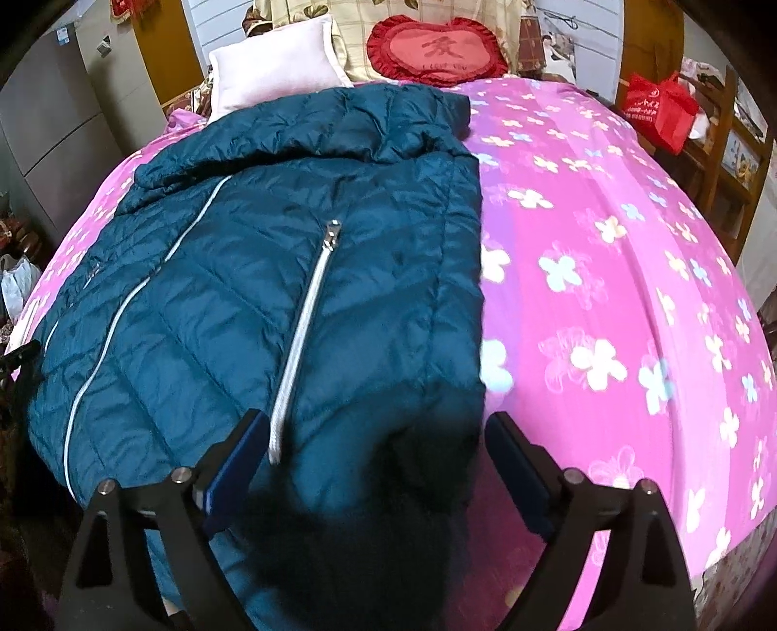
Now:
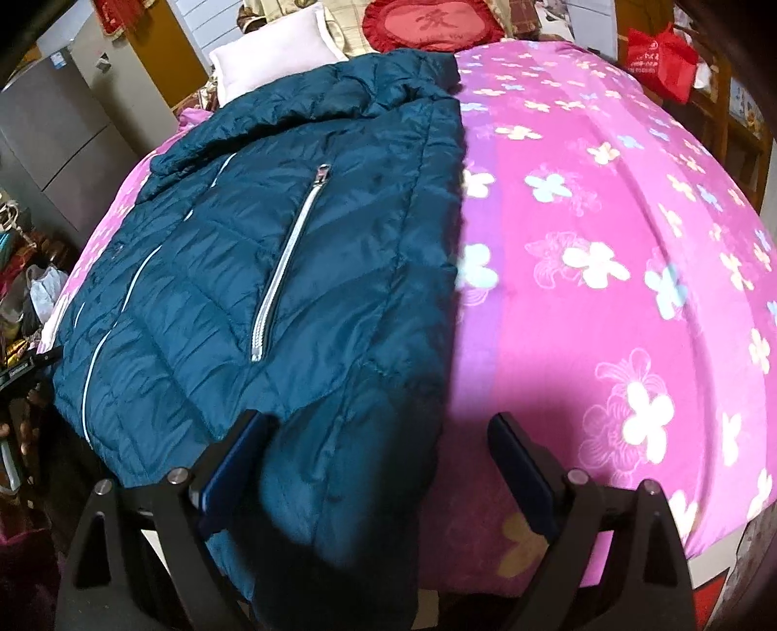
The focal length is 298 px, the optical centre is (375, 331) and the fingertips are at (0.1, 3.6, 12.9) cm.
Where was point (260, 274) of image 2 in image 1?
[270, 359]
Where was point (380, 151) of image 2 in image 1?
[399, 217]
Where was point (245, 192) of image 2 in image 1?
[245, 241]
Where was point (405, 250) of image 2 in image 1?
[436, 360]
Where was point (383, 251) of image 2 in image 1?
[412, 357]
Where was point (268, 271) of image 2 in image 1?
[279, 356]
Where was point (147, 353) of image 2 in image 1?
[140, 426]
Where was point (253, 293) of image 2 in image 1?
[264, 383]
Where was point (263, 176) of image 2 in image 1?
[265, 222]
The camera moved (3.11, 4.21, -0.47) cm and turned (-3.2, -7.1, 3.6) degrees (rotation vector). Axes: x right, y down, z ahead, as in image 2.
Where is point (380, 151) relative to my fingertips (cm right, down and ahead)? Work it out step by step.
Same point in image 1: (399, 217)
Lens distortion: significant, but it mostly cancels in the depth
Corrected for the turn = (399, 217) rotated by (3.2, 7.1, -3.6) degrees = (430, 193)
Disparity in x = 430 - 380 = 50 px
Pixels from centre = 430 - 375 = 55 px
Depth = (focal length * move right - pixels from centre * move ahead) / disparity = (298 * 3.11 - 55 * (-0.47)) / 50 = (926.78 - (-25.85)) / 50 = 952.63 / 50 = 19.1 cm
Right of the camera: about 0.4 cm
Down from the camera: about -13.4 cm
From the fingertips = (right, down, depth) - fingertips = (0.4, -13.4, 19.1) - (0.1, 3.6, 12.9) = (0.3, -17.0, 6.2) cm
Between the fingers? no
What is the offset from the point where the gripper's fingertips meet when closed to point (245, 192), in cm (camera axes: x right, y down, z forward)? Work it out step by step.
Same point in image 1: (245, 241)
Lens distortion: too large to triangulate
Estimated depth: about 21.1 cm
Right of the camera: about -10.8 cm
Down from the camera: about -11.5 cm
From the fingertips = (right, down, depth) - fingertips = (-10.8, -11.5, 21.1) - (0.1, 3.6, 12.9) = (-10.9, -15.1, 8.2) cm
Between the fingers? no
